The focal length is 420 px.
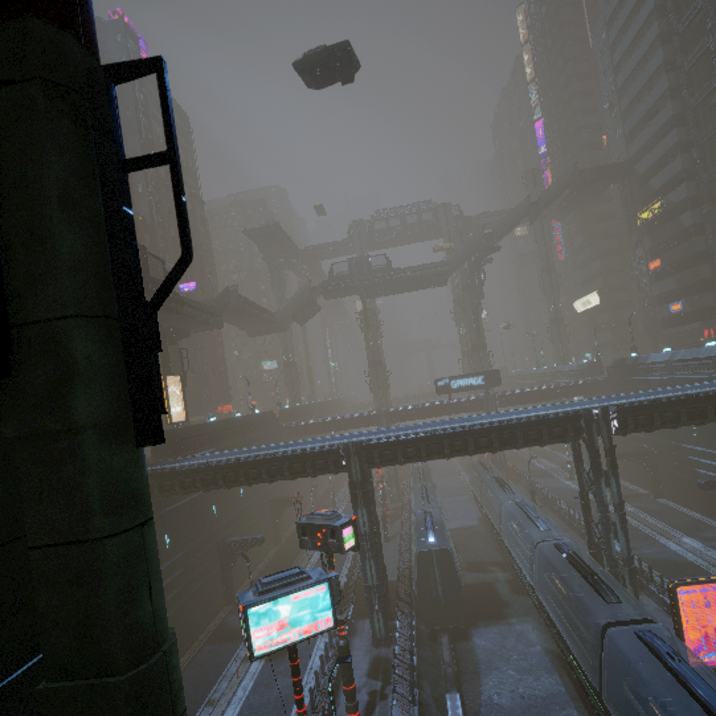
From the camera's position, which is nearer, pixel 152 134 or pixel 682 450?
pixel 682 450

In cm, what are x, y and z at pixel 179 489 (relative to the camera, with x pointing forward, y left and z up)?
(2489, 1055, -781)

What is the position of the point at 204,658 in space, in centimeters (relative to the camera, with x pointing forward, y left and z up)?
(2515, 939, -1845)

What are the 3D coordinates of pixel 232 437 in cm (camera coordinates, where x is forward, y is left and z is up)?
(3952, 1173, -752)

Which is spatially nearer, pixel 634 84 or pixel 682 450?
pixel 682 450

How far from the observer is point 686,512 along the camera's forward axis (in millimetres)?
35683

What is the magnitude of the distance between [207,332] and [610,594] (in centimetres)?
5674

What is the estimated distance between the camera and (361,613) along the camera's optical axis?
27486 mm

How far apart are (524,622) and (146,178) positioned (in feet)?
188

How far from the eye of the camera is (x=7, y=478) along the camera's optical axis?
3.94m

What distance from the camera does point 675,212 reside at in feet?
158

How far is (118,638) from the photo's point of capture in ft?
11.0

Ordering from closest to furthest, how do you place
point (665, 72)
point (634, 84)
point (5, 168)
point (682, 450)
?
point (5, 168)
point (682, 450)
point (665, 72)
point (634, 84)

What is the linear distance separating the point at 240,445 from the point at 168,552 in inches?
543

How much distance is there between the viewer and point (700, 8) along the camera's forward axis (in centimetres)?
4265

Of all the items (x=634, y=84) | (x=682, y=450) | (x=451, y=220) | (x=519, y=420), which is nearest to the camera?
(x=519, y=420)

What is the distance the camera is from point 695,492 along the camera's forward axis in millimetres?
35372

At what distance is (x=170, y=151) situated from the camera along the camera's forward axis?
3.90m

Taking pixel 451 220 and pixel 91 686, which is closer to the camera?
pixel 91 686

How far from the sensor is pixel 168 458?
1167 inches

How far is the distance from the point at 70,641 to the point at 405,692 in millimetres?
21033

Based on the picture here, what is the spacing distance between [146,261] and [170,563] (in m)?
20.5

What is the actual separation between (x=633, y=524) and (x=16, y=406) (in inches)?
1704
